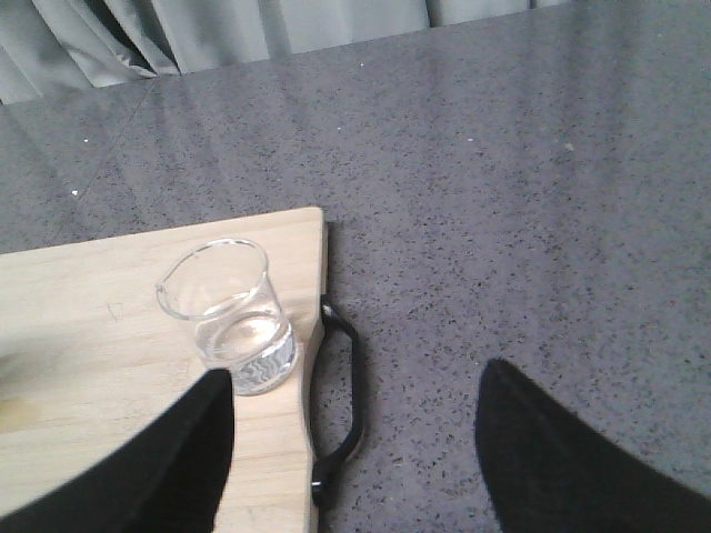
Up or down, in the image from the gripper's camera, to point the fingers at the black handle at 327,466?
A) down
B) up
A
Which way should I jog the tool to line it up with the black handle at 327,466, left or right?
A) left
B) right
A
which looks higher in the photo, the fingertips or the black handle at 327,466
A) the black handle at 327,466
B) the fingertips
B
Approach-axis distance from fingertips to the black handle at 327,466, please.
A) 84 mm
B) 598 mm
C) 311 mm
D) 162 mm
A
